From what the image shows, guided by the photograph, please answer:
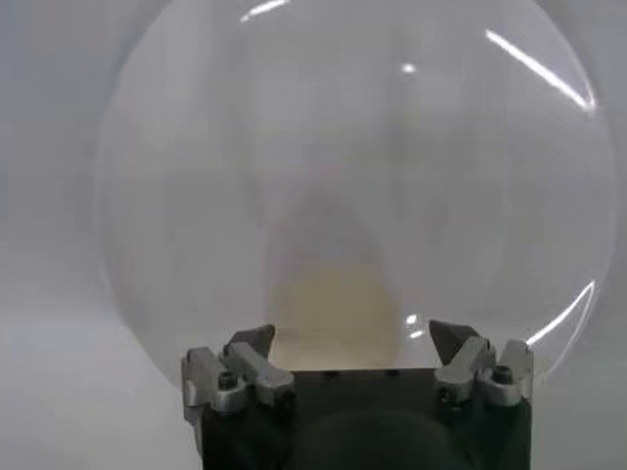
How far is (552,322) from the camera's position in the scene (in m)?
0.267

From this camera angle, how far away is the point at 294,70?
0.889 ft

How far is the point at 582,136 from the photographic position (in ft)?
0.844

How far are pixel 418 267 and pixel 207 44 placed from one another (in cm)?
19.2

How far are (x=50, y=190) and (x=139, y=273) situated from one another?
0.083 m

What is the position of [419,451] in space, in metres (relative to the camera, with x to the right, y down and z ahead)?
(0.029, 0.060, 0.113)

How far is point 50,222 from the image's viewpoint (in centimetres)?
28.3

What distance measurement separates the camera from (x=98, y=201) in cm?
26.3

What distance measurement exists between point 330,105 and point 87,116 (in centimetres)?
15.8

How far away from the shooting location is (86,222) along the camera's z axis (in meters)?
0.283

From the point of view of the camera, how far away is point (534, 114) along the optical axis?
263 mm

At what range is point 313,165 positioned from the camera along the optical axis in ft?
0.902

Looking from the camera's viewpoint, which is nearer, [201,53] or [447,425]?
[447,425]

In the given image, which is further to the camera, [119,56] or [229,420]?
[119,56]

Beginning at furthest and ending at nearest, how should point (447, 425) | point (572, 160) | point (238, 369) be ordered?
1. point (572, 160)
2. point (238, 369)
3. point (447, 425)

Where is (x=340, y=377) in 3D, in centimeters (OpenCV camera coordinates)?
(1.0, 5.5, 16.0)

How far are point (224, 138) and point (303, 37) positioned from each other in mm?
81
